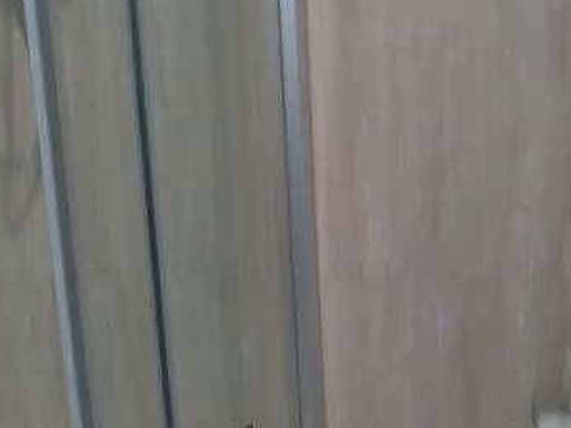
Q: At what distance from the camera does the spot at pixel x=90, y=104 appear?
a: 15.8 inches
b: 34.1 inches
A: b
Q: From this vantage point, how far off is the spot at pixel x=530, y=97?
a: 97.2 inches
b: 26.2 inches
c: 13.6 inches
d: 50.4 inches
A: b
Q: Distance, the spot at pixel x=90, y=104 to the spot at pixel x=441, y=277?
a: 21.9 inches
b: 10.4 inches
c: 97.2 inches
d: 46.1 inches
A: a
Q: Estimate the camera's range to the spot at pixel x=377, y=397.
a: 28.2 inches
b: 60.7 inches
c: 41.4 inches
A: a
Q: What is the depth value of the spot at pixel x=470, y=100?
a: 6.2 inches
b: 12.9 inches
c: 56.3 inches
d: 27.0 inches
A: d
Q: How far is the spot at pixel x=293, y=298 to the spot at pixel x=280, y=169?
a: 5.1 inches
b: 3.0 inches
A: a
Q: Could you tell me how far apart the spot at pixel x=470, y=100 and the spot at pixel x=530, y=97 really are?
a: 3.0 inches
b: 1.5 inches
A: a
